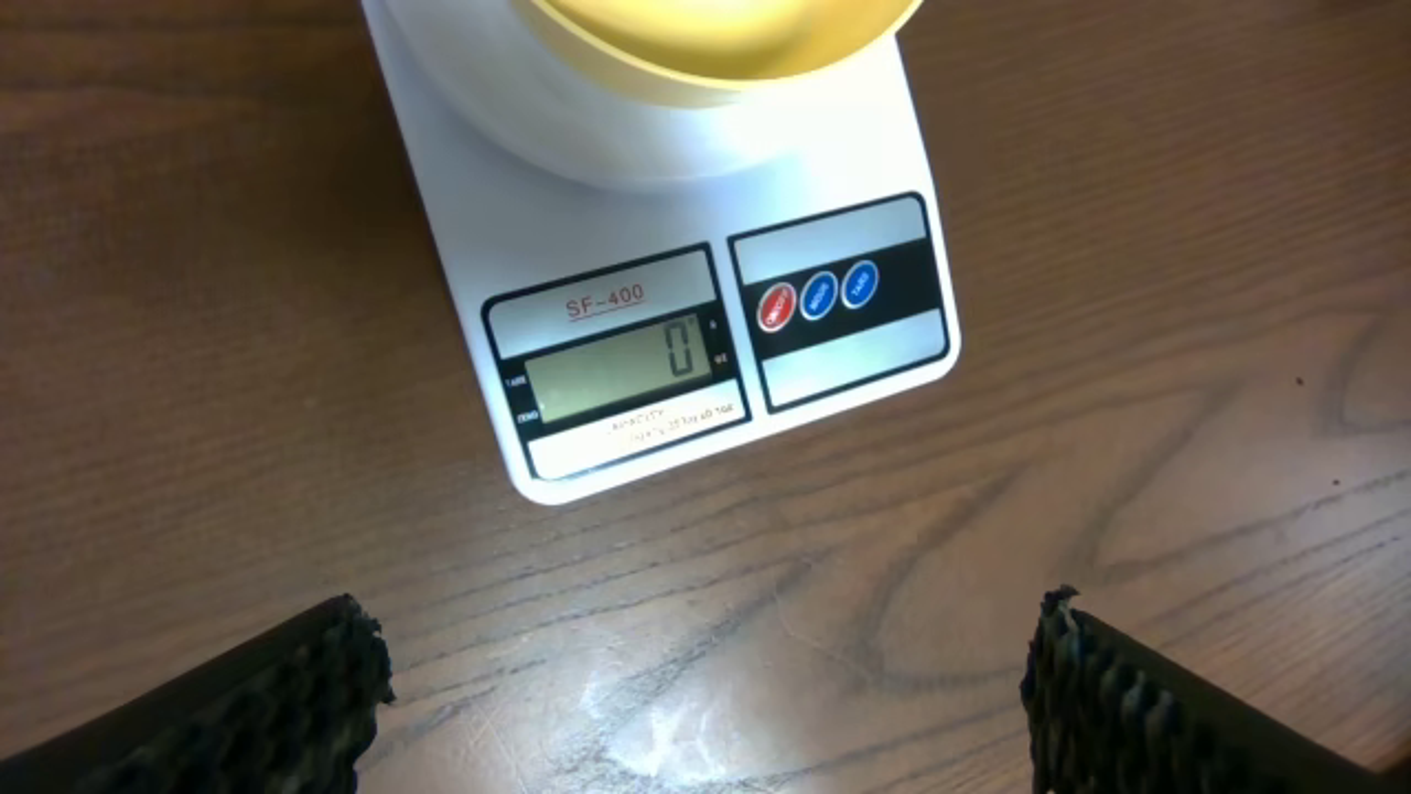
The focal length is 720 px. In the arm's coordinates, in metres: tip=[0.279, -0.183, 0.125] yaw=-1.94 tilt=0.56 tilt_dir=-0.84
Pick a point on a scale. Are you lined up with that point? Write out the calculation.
Scale: at (453, 153)
Spot straight below the gripper: (591, 519)
Gap right in the picture ≈ -0.042 m
Gap up in the picture ≈ 0.102 m
Picture right, in the arm's axes = (cos(yaw), sin(yaw)) = (cos(-1.94), sin(-1.94)) = (-0.361, -0.933)
Picture up, in the arm's axes = (-sin(yaw), cos(yaw)) = (0.933, -0.361)
Move = gap right * picture right + gap up * picture up = -0.042 * (-0.361, -0.933) + 0.102 * (0.933, -0.361) = (0.110, 0.002) m
New position = tip + move = (0.279, -0.183) + (0.110, 0.002) = (0.389, -0.181) m
Length of the move = sqrt(0.110^2 + 0.002^2) = 0.110 m
Lined up (within 0.02 m)? 0.110 >= 0.02, so no
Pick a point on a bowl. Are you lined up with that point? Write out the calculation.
Bowl: at (715, 51)
Spot straight below the gripper: (591, 519)
Gap right in the picture ≈ 0.024 m
Gap up in the picture ≈ 0.128 m
Picture right, in the arm's axes = (cos(yaw), sin(yaw)) = (cos(-1.94), sin(-1.94)) = (-0.361, -0.933)
Picture up, in the arm's axes = (-sin(yaw), cos(yaw)) = (0.933, -0.361)
Move = gap right * picture right + gap up * picture up = 0.024 * (-0.361, -0.933) + 0.128 * (0.933, -0.361) = (0.111, -0.069) m
New position = tip + move = (0.279, -0.183) + (0.111, -0.069) = (0.390, -0.252) m
Length of the move = sqrt(0.111^2 + (-0.069)^2) = 0.131 m
Lined up (within 0.02 m)? 0.131 >= 0.02, so no
